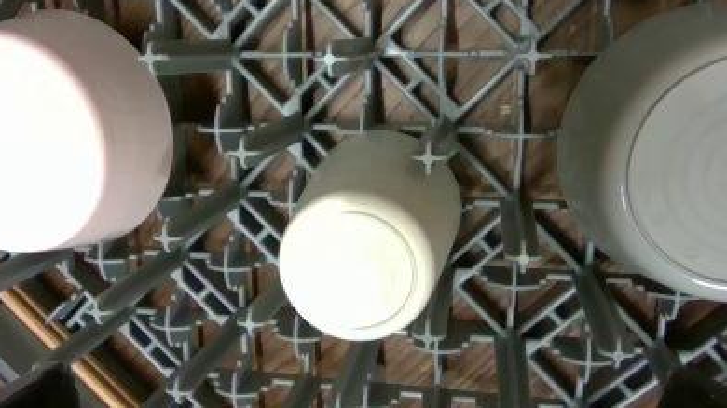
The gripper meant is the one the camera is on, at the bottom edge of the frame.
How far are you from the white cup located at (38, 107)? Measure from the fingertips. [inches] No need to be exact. 9 inches
